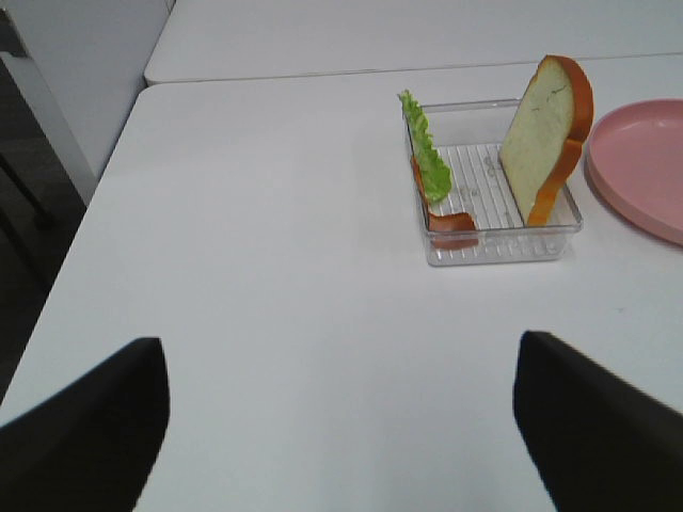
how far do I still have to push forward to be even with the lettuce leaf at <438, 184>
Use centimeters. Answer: Roughly 40.5cm.
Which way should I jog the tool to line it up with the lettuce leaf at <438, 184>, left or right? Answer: Right.
